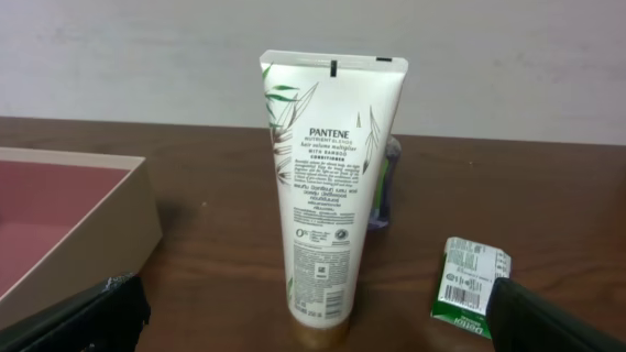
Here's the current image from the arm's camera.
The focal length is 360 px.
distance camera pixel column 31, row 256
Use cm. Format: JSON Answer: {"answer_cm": 33.6}
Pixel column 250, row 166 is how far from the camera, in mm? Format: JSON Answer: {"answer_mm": 509}
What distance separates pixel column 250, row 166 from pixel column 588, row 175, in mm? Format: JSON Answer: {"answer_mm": 494}
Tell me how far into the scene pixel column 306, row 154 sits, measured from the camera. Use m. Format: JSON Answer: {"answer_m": 0.201}
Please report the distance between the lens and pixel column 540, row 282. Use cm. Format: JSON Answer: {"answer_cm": 33.5}
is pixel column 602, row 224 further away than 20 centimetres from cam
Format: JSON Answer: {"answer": true}
